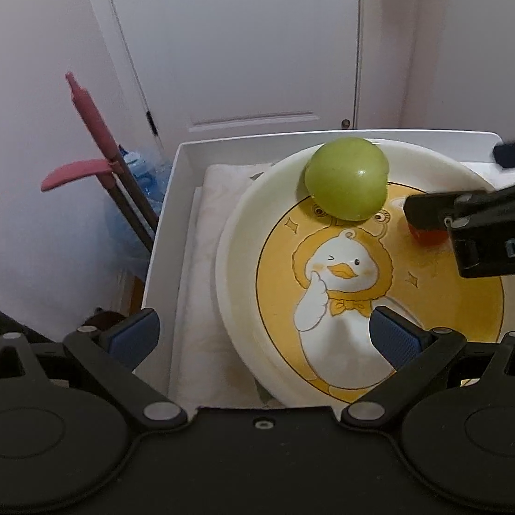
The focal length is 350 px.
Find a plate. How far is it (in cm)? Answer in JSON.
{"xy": [237, 246], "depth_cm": 20.4}
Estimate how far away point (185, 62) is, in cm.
105.0
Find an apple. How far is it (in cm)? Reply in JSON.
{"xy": [346, 177], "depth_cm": 20.2}
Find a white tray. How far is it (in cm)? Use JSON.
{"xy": [177, 200], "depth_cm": 23.2}
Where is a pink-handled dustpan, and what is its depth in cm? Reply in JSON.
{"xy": [97, 127], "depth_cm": 34.1}
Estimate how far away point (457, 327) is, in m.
0.183
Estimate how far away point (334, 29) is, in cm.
96.0
